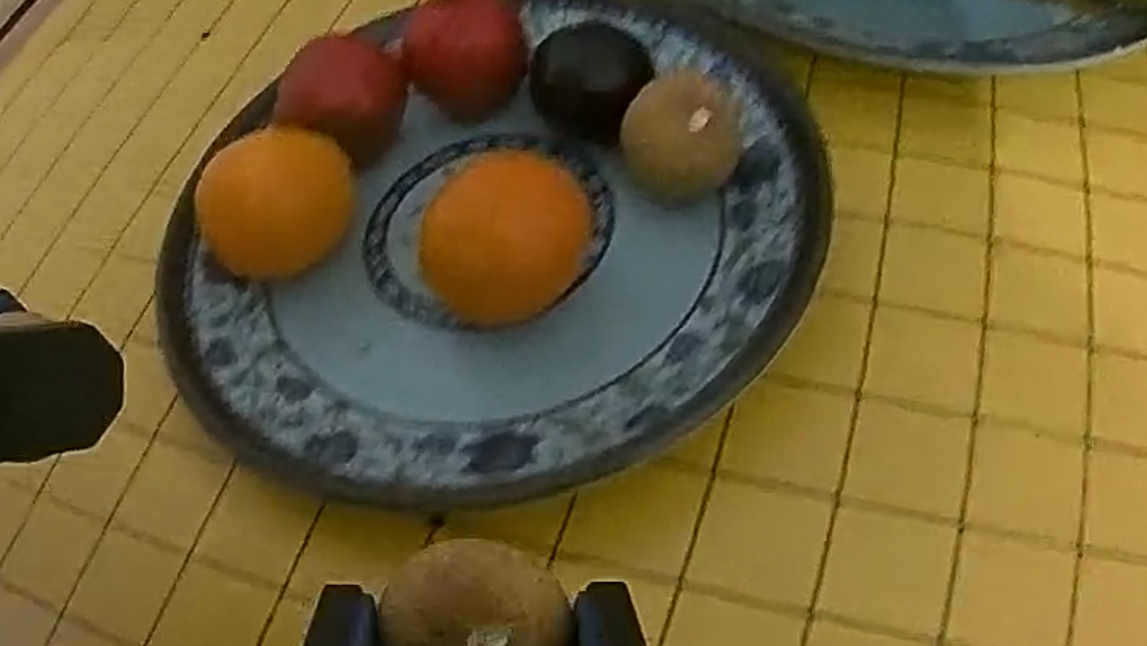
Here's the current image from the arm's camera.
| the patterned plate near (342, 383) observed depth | 197 millimeters |
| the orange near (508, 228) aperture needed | 35 millimeters |
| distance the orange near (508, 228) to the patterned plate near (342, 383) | 49 millimeters |
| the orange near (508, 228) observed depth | 177 millimeters |
